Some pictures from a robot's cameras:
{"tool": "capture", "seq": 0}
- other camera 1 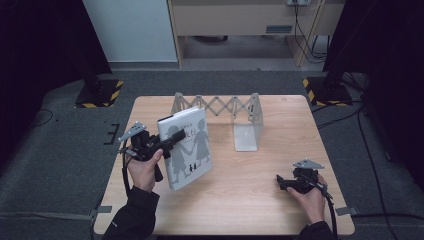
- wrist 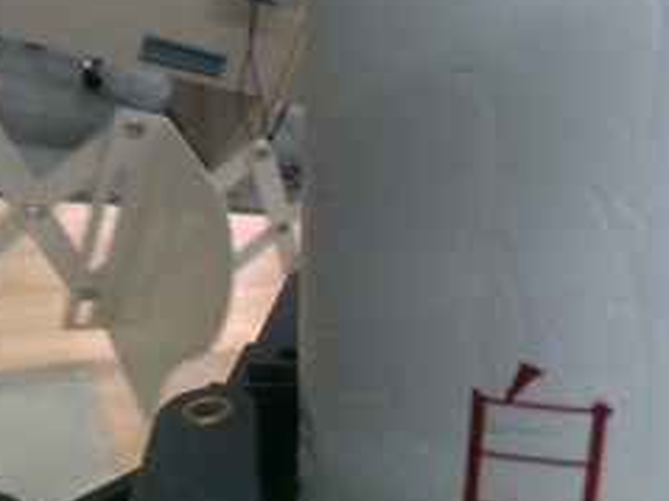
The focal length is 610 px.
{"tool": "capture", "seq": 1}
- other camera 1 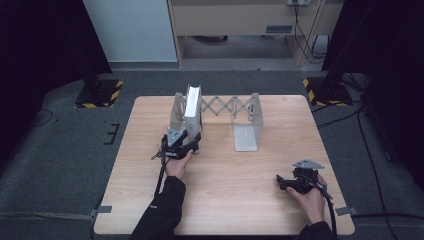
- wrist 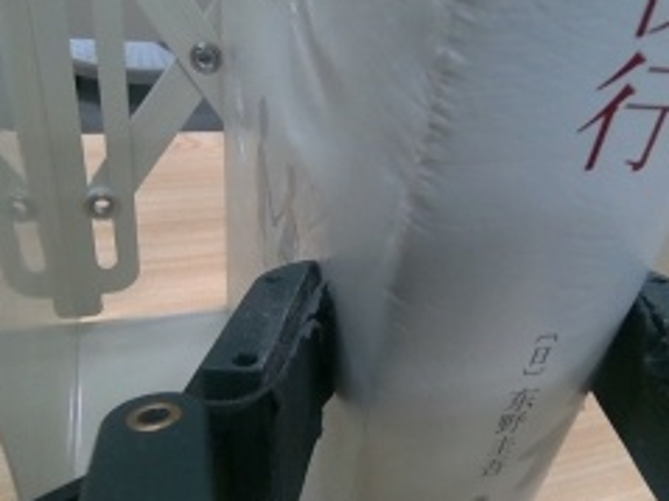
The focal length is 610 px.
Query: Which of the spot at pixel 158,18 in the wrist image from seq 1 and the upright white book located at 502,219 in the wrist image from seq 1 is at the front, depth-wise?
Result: Of the spot at pixel 158,18 in the wrist image from seq 1 and the upright white book located at 502,219 in the wrist image from seq 1, the one in front from the camera's view is the upright white book located at 502,219 in the wrist image from seq 1.
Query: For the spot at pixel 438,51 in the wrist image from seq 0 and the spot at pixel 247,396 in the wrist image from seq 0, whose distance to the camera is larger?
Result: Comparing how far the spot at pixel 438,51 in the wrist image from seq 0 and the spot at pixel 247,396 in the wrist image from seq 0 are from the camera, the farther is the spot at pixel 247,396 in the wrist image from seq 0.
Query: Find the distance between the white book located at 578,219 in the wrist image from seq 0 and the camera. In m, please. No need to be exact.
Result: Relative to the camera, the white book located at 578,219 in the wrist image from seq 0 sits at a depth of 0.05m.
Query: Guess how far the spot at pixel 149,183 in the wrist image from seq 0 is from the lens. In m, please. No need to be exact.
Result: The distance from the camera to the spot at pixel 149,183 in the wrist image from seq 0 comes out to 0.30m.
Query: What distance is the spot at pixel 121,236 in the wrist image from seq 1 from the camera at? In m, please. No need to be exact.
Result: The spot at pixel 121,236 in the wrist image from seq 1 appears at a camera distance of 0.22m.
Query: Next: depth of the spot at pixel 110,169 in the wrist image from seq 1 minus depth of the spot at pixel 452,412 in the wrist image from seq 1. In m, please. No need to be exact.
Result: The spot at pixel 110,169 in the wrist image from seq 1 sits deeper in the scene than the spot at pixel 452,412 in the wrist image from seq 1, by 0.13m.
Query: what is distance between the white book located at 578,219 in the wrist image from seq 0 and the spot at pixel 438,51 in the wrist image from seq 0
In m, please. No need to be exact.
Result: Going straight from the white book located at 578,219 in the wrist image from seq 0 to the spot at pixel 438,51 in the wrist image from seq 0 covers 0.02m.
